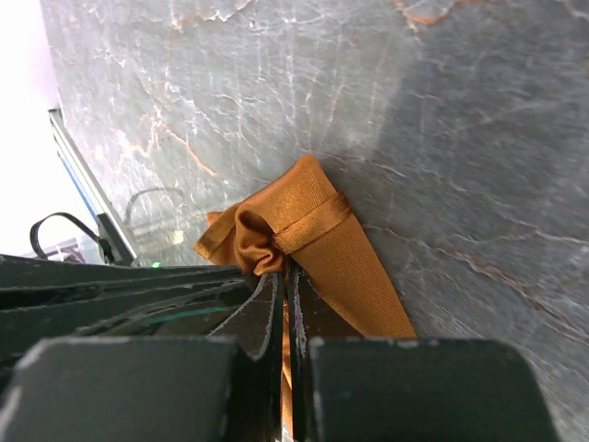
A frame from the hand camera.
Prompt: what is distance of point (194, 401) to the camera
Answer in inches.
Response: 1.3 inches

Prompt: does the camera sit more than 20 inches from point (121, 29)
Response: No

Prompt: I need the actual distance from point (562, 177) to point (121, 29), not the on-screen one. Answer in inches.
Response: 10.1 inches

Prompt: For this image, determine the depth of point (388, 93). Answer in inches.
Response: 4.0 inches

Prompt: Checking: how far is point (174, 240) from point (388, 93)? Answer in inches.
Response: 8.6 inches

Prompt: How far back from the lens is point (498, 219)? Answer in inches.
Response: 3.5 inches

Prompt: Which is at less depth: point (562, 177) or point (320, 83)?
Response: Point (562, 177)

